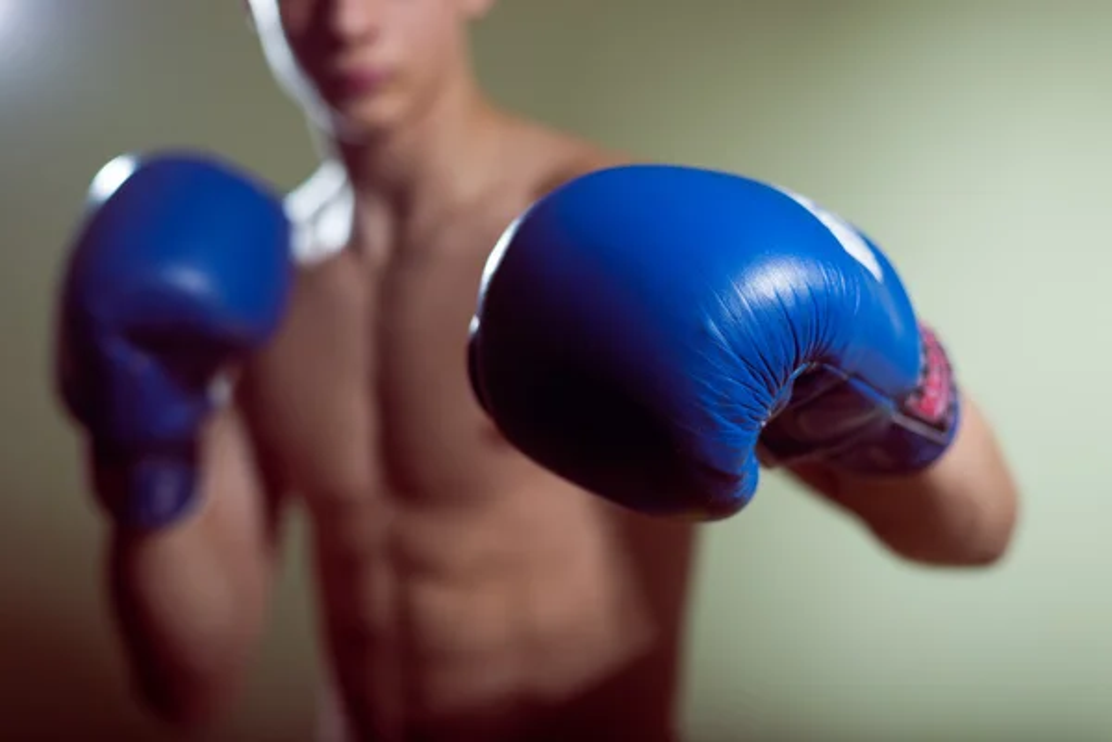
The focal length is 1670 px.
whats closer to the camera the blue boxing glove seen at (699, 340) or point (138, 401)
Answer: blue boxing glove seen at (699, 340)
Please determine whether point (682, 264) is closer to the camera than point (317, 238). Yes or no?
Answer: Yes
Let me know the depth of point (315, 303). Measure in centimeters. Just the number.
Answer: 110.1
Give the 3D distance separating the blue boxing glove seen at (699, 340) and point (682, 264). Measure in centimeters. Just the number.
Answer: 3.7
